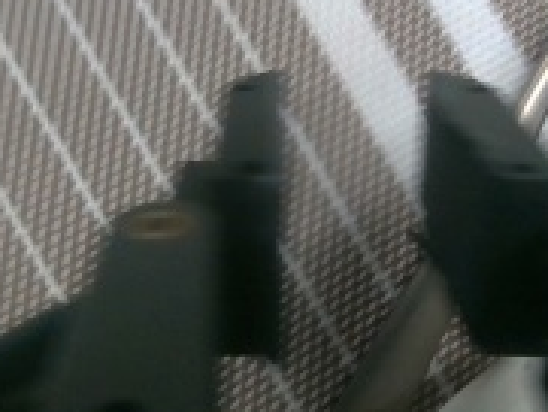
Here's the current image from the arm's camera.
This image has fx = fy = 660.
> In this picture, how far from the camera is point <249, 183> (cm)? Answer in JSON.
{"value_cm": 8}
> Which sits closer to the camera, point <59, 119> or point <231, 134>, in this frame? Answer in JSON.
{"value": "point <231, 134>"}
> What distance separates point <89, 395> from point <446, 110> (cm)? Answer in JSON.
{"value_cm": 7}
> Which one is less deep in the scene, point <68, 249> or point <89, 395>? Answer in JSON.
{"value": "point <89, 395>"}
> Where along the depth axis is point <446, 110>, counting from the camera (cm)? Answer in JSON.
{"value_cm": 10}
